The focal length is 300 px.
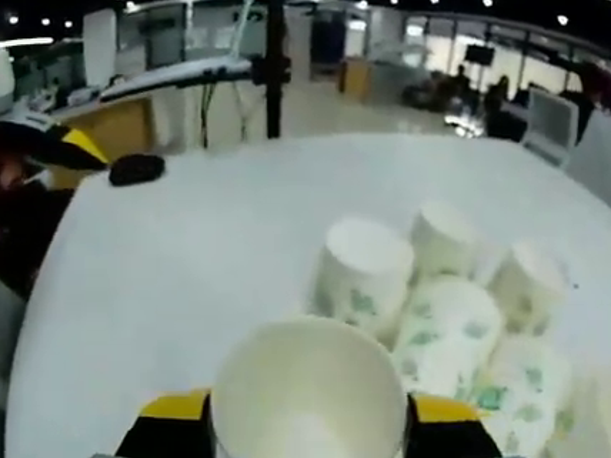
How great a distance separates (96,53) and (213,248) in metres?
5.945

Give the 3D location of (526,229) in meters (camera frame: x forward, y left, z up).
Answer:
(0.365, -0.327, 0.009)

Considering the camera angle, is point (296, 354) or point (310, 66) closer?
point (296, 354)

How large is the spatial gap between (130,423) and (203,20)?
6127mm

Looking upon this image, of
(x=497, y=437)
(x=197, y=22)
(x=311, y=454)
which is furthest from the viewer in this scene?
(x=197, y=22)

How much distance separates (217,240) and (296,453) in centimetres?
24.7

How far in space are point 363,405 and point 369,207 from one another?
0.296m

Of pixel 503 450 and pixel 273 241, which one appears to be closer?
pixel 503 450

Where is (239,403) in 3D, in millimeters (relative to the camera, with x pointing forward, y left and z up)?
(92, 24, -61)

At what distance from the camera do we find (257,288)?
0.812 feet

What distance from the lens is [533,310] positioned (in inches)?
5.98

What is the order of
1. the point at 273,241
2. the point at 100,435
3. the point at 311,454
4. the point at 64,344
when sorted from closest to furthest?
the point at 311,454 → the point at 100,435 → the point at 64,344 → the point at 273,241

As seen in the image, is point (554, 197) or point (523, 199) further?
point (554, 197)

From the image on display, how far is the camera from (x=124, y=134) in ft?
4.775

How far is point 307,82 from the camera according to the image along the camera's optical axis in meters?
5.419

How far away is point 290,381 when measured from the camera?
0.104 metres

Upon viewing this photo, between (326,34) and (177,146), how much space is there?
172.98 inches

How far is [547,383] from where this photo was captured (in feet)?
0.351

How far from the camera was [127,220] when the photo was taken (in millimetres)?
327

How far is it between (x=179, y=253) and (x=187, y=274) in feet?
0.113

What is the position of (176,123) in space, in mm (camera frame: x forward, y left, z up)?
(1973, 928, 787)

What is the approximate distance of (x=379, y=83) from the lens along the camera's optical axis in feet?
15.197

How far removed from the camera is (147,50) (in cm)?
431.9
